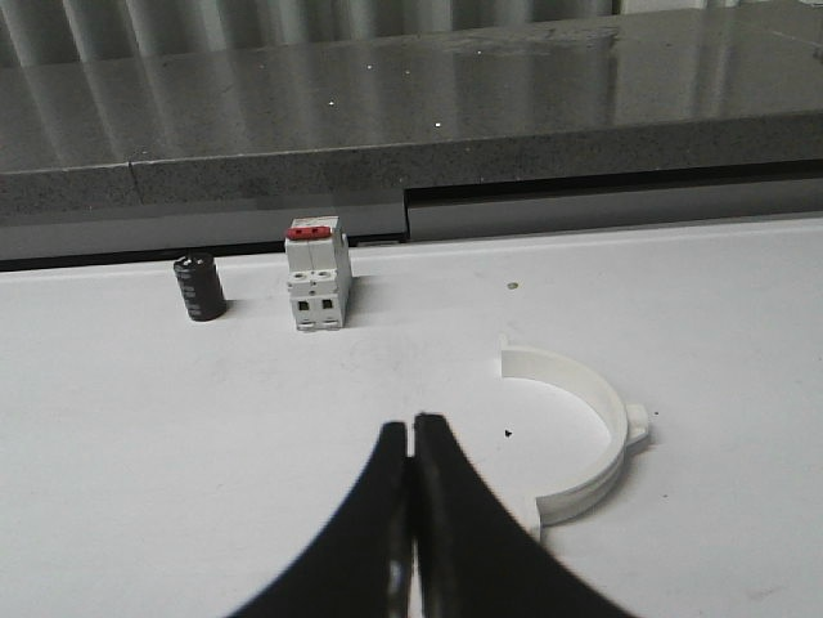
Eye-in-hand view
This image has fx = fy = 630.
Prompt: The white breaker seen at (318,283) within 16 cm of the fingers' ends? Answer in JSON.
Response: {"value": false}

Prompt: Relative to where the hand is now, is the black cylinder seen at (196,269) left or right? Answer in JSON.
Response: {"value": "left"}

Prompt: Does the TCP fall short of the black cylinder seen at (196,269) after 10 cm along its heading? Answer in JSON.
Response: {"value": true}

